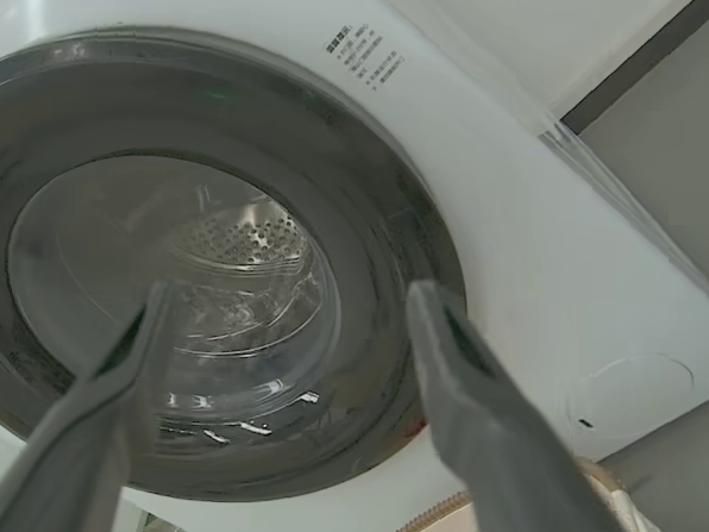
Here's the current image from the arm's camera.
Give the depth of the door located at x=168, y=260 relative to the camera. 553 mm
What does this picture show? A two-fingered gripper is held in front of a white front-loading washing machine with a round, dark-rimmed door, and part of the metal drum can be seen through the glass.
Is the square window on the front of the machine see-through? The window is round, not square, and it is see-through.
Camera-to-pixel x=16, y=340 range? 532 mm
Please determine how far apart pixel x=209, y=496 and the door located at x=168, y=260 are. 271 mm
